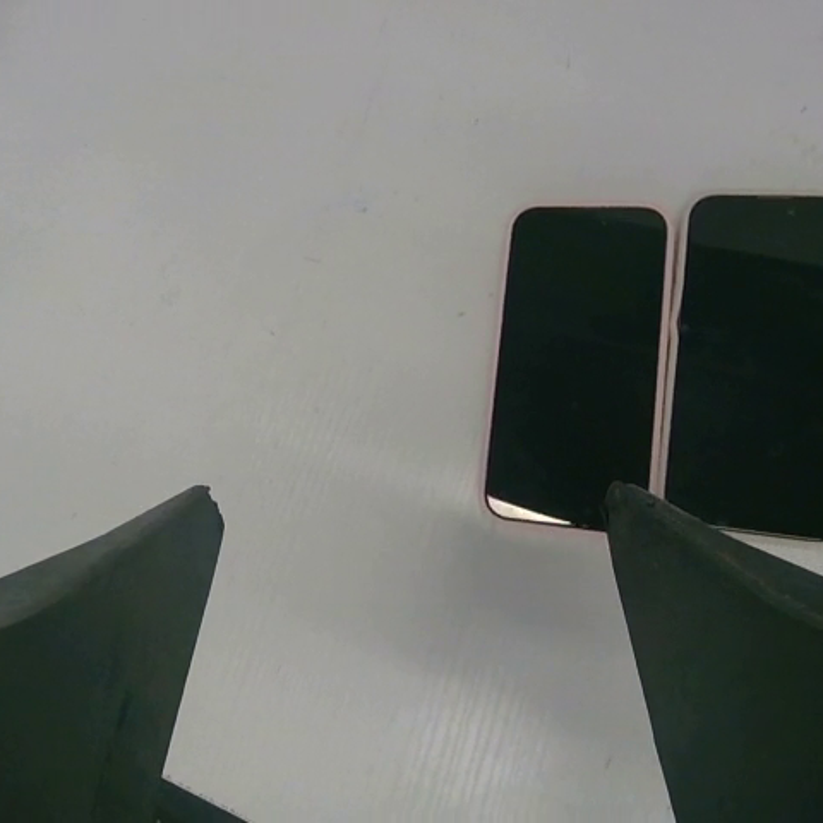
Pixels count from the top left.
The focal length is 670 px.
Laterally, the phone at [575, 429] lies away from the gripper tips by 0.071 m to the right.
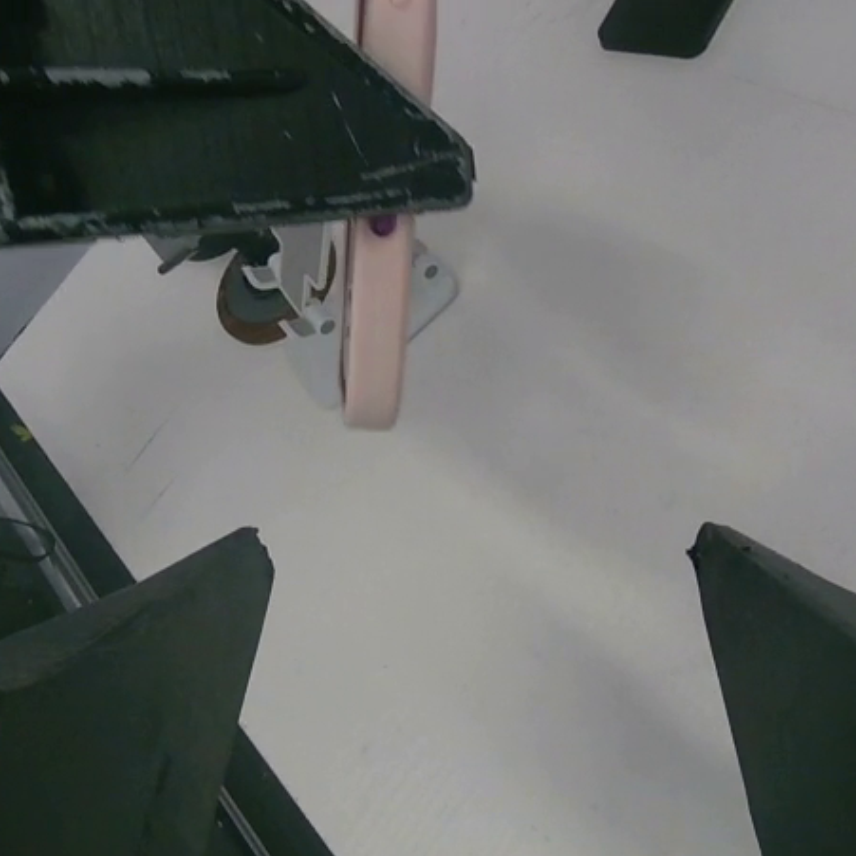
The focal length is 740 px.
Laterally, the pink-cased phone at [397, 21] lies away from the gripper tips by 0.016 m to the left.
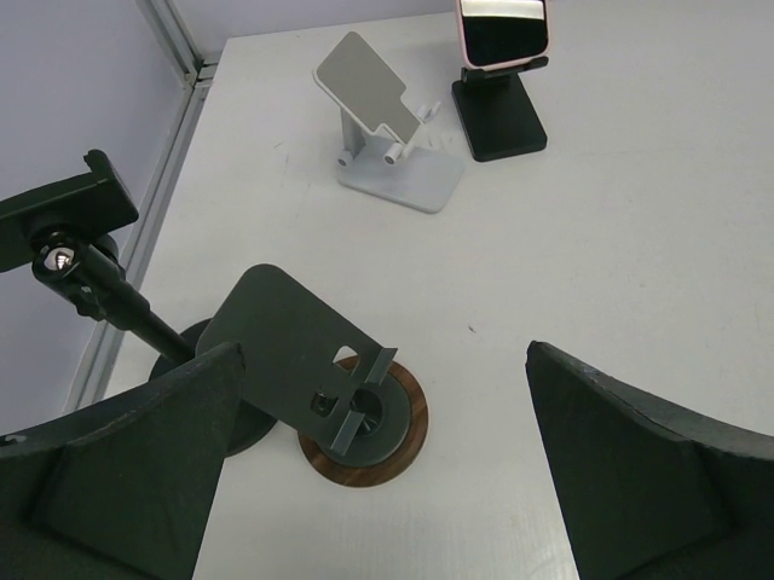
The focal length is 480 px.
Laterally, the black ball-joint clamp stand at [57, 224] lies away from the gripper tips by 0.161 m to the left.
